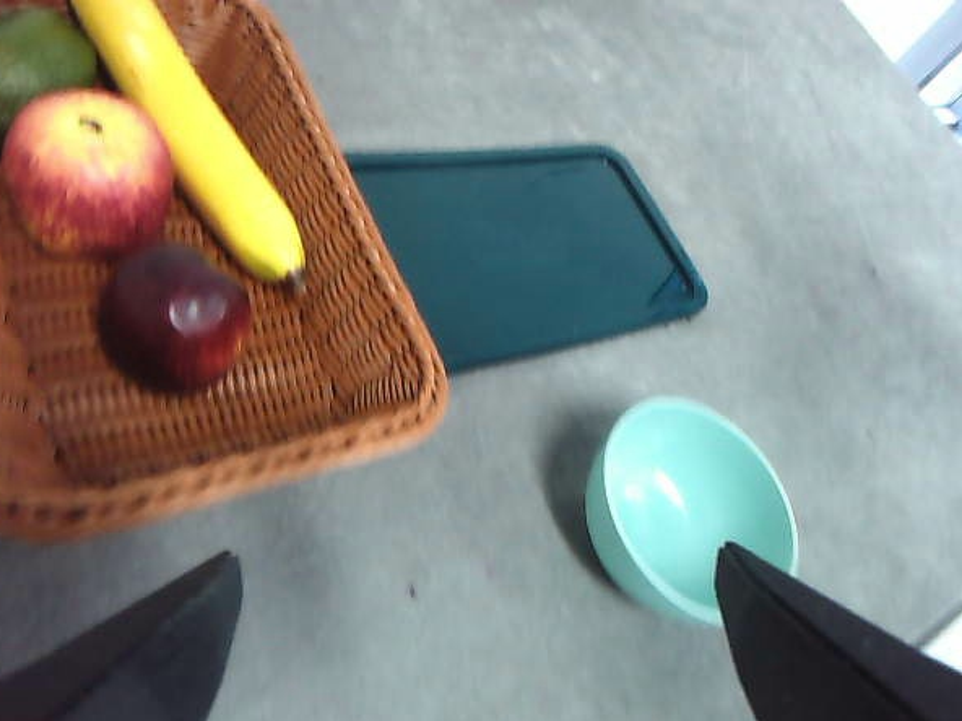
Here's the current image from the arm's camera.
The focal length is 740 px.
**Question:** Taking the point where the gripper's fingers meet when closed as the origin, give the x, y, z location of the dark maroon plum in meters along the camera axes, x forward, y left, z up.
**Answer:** 0.179, 0.127, 0.060

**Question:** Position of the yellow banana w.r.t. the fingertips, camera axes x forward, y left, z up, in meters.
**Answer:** 0.244, 0.143, 0.158

